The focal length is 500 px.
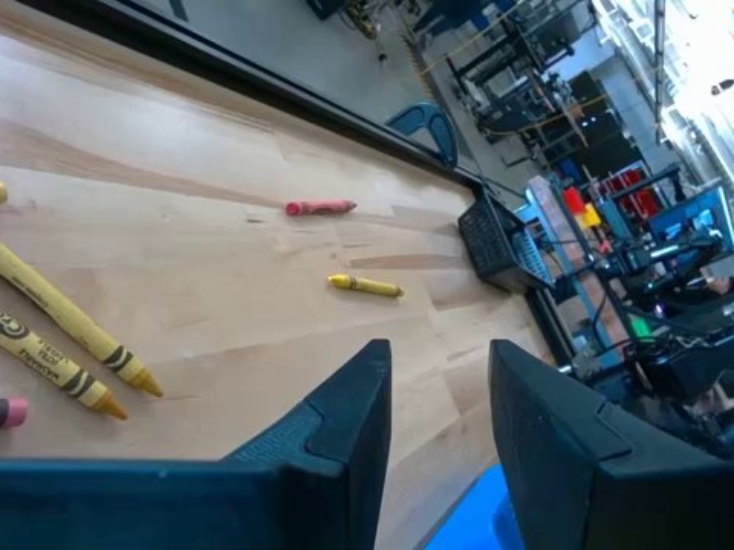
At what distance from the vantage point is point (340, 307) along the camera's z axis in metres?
0.341

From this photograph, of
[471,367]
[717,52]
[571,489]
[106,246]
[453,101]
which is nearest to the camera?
[571,489]

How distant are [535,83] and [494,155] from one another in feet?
2.506

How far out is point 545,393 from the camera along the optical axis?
0.248ft

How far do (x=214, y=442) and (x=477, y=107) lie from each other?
525.5 cm

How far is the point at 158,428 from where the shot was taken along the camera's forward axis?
20.0cm

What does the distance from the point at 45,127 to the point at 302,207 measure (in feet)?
0.527

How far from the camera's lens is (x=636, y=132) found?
4.229 metres

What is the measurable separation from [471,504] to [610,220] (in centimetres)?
327.6

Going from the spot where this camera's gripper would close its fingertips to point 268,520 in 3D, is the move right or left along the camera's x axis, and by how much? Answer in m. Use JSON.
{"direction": "left", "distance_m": 0.025}

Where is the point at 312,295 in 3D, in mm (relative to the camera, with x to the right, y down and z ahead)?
(-34, 13, 322)

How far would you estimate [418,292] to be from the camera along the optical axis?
1.472ft

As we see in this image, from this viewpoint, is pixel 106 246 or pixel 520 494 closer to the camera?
pixel 520 494

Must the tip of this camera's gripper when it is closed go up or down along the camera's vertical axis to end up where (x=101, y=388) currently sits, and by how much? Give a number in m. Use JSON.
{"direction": "down", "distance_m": 0.021}

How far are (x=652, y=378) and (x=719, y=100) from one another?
440.7 centimetres

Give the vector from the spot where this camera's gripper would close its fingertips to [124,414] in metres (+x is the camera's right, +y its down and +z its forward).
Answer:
(-0.107, 0.032, 0.079)

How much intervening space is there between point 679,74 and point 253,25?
3.539 metres

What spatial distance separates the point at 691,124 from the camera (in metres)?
4.016

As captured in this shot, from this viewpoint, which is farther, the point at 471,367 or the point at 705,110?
the point at 705,110

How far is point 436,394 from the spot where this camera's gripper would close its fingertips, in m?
0.293

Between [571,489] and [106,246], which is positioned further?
[106,246]

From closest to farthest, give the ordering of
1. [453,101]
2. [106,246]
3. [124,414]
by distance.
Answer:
[124,414] → [106,246] → [453,101]

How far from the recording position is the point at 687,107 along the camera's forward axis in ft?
13.172

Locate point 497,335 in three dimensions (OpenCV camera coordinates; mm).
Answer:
(153, 70, 567)

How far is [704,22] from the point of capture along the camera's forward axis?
3.848m

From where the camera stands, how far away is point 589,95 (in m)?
4.396

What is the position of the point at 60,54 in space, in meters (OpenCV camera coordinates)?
(-0.148, -0.107, 0.250)
